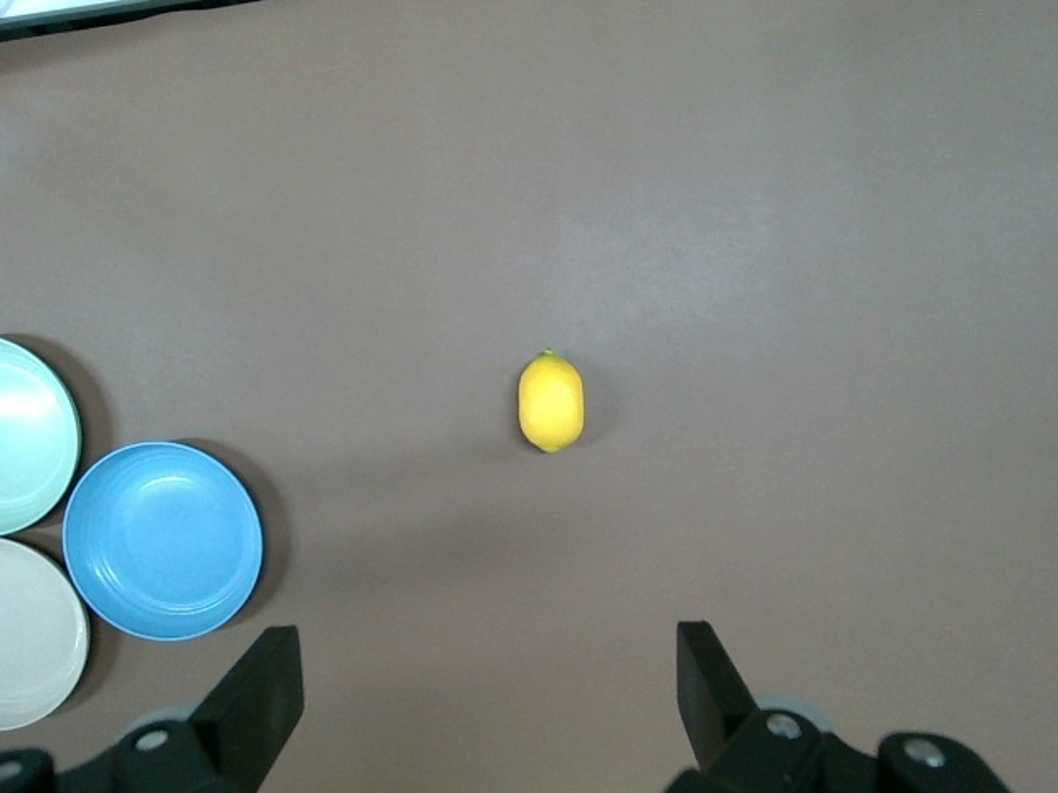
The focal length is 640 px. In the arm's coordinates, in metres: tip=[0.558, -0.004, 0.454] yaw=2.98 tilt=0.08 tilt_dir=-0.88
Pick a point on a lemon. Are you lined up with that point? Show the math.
Lemon: pixel (549, 387)
Going straight down, the gripper lands at: (544, 436)
Error right in the picture ≈ 0.006 m
Error up in the picture ≈ 0.045 m
Picture right, in the arm's axes = (cos(yaw), sin(yaw)) = (cos(2.98), sin(2.98)) = (-0.987, 0.161)
Picture up, in the arm's axes = (-sin(yaw), cos(yaw)) = (-0.161, -0.987)
Move = error right × picture right + error up × picture up = 0.006 × (-0.987, 0.161) + 0.045 × (-0.161, -0.987) = (-0.013, -0.043) m
New position = tip + move = (0.558, -0.004) + (-0.013, -0.043) = (0.545, -0.047) m
Distance to move = √((-0.013)² + (-0.043)²) = 0.045 m
Lined up (within 0.02 m)? 0.045 ≥ 0.02, so no
